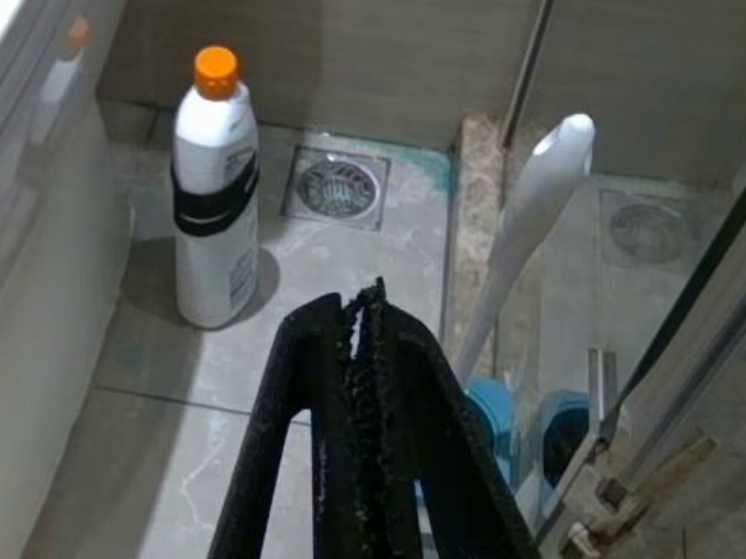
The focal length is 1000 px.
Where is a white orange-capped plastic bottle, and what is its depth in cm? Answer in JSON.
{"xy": [213, 153], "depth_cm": 69.4}
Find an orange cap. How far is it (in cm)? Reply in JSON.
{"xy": [213, 66], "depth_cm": 66.4}
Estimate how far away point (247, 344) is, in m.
0.845
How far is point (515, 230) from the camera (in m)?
0.442
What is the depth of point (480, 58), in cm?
90.7
